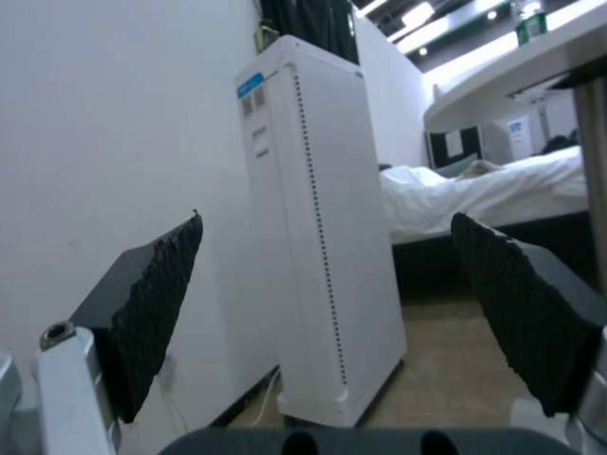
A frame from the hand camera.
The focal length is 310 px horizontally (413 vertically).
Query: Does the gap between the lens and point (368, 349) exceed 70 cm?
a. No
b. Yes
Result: b. Yes
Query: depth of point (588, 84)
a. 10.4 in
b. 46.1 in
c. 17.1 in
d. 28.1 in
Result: d. 28.1 in
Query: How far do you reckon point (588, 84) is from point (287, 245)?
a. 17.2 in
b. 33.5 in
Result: b. 33.5 in
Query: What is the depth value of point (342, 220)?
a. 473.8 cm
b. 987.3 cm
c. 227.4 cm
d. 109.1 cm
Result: d. 109.1 cm
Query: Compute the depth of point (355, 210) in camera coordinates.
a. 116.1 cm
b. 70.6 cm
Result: a. 116.1 cm
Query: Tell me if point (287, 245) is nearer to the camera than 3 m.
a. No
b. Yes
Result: b. Yes
